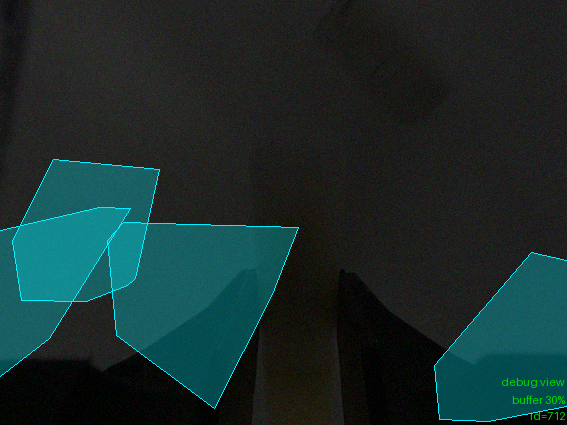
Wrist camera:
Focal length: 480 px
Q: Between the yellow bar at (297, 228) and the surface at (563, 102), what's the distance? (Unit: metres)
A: 0.157 m
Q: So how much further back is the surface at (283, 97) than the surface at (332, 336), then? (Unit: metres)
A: 0.058 m
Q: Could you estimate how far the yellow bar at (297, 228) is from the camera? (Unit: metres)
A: 0.126 m
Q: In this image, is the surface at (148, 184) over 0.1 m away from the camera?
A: yes
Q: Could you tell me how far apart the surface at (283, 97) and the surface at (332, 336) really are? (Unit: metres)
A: 0.106 m
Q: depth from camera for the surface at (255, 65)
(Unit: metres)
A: 0.198 m
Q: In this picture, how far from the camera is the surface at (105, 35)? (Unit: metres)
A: 0.192 m
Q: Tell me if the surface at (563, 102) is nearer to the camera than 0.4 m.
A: yes
